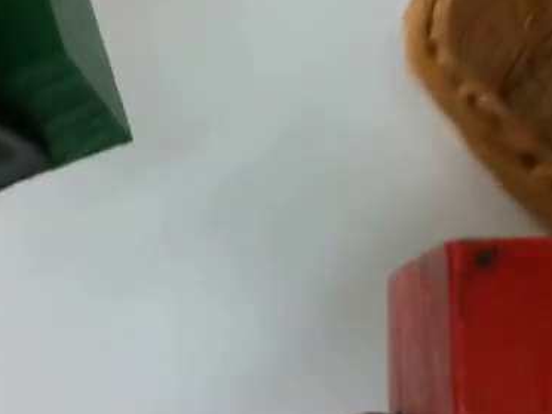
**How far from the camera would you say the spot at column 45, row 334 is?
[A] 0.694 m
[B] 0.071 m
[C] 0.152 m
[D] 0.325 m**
D

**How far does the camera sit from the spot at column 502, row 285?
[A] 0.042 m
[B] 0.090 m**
B

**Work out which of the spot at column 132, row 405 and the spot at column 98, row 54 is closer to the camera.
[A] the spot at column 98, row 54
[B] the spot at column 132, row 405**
A

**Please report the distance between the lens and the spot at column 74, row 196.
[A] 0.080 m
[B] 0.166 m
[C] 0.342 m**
C

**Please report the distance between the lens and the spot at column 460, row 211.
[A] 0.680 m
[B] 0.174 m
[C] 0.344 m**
C

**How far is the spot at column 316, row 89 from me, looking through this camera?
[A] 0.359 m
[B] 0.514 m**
A

